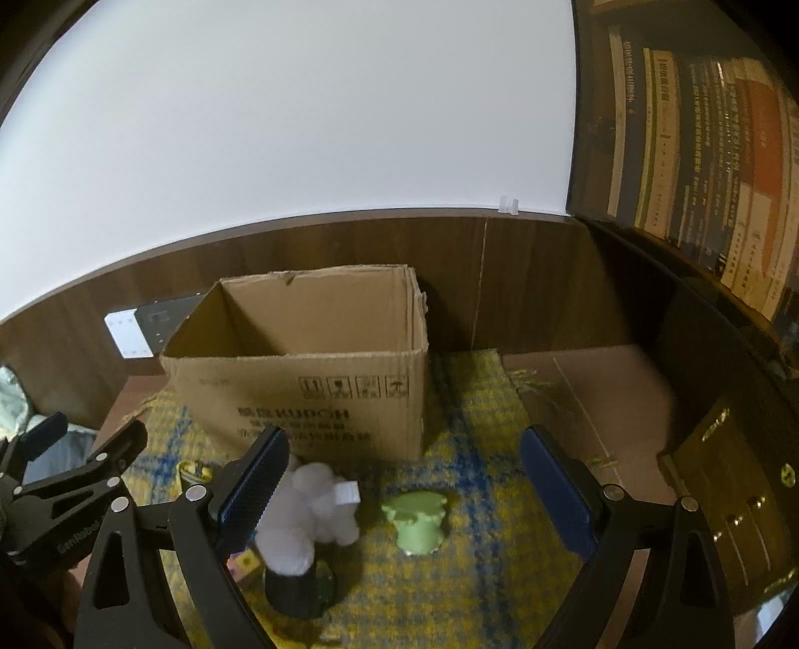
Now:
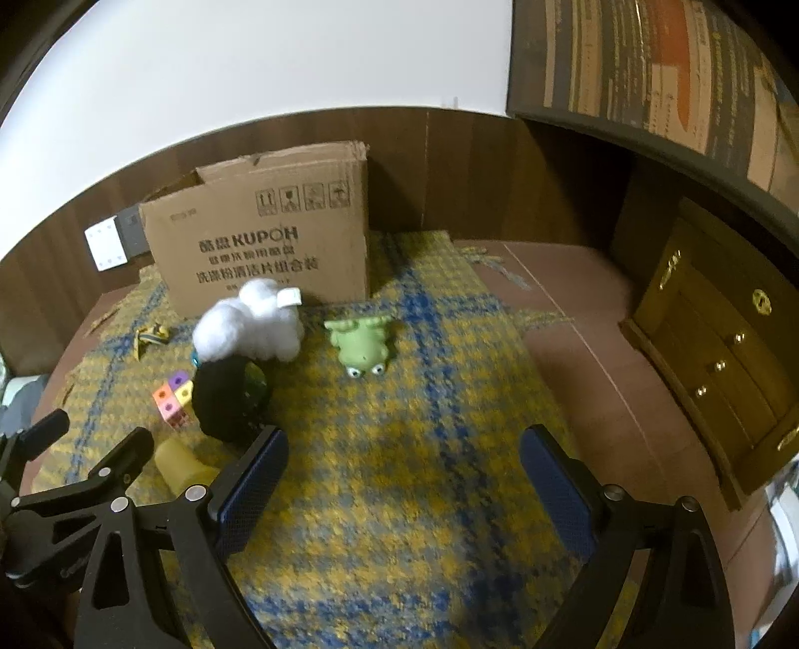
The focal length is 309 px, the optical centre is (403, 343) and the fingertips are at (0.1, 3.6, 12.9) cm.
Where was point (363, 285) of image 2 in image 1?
[416, 448]
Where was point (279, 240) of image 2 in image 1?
[329, 419]
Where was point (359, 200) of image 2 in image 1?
[419, 391]
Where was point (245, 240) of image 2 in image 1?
[290, 414]
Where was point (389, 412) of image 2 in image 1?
[442, 591]
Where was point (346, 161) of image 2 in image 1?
[406, 355]
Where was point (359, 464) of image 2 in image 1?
[416, 634]
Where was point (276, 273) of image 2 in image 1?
[325, 441]
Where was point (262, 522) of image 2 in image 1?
out of view
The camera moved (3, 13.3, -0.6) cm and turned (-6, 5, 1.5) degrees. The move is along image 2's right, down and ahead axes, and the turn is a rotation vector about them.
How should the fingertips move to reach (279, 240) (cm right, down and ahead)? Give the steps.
Same point in image 1: (329, 419)
Lens distortion: too large to triangulate
Estimated depth ≈ 25.4 cm
Right of the camera ≈ -11.3 cm
Down from the camera ≈ -9.3 cm
From the fingertips = (right, down, depth) − fingertips = (-11.3, -9.3, 25.4) − (0.1, 3.6, 12.9) = (-11.4, -12.9, 12.5) cm
If I closed now, would that point be between the fingertips? no
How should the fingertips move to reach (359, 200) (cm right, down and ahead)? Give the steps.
Same point in image 1: (419, 391)
Lens distortion: too large to triangulate
Estimated depth ≈ 24.1 cm
Right of the camera ≈ -3.7 cm
Down from the camera ≈ -12.1 cm
From the fingertips = (right, down, depth) − fingertips = (-3.7, -12.1, 24.1) − (0.1, 3.6, 12.9) = (-3.8, -15.7, 11.2) cm
If I closed now, would that point be between the fingertips? no
